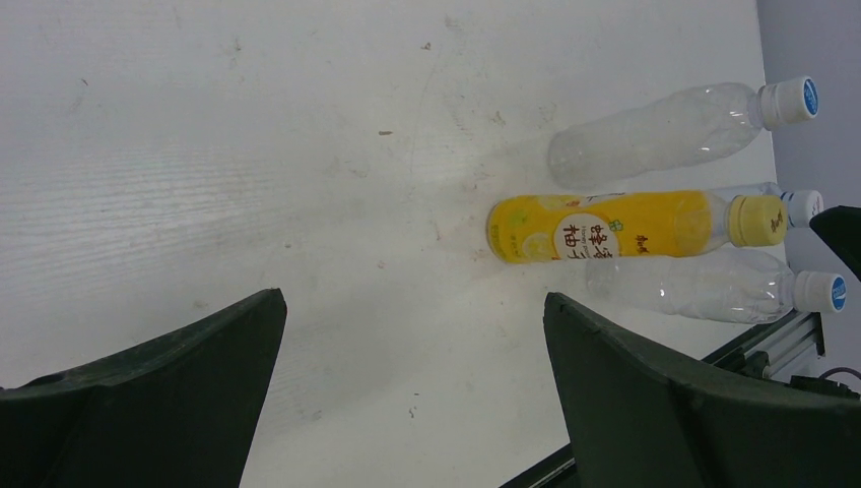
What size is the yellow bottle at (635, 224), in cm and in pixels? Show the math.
Actual span ~ 22.0 cm
Opposite edges: (487, 230), (785, 219)
Apparent span = sqrt((785 - 487)**2 + (230 - 219)**2) = 298 px
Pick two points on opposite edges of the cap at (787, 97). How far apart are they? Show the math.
Actual span ~ 2.8 cm
Opposite edges: (784, 81), (793, 122)
Apparent span = sqrt((793 - 784)**2 + (122 - 81)**2) = 42 px
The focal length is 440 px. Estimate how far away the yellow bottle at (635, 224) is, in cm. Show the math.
Depth = focal length * actual span / apparent span = 440 * 22.0 / 298 = 32.5 cm
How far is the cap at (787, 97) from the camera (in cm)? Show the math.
Depth = focal length * actual span / apparent span = 440 * 2.8 / 42 = 29.3 cm
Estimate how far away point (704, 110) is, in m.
0.328
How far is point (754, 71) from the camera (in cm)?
70.0
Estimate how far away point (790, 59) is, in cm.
74.2
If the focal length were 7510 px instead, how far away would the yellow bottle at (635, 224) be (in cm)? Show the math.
Depth = focal length * actual span / apparent span = 7510 * 22.0 / 298 = 554.4 cm
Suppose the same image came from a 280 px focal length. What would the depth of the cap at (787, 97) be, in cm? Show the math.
Depth = focal length * actual span / apparent span = 280 * 2.8 / 42 = 18.7 cm
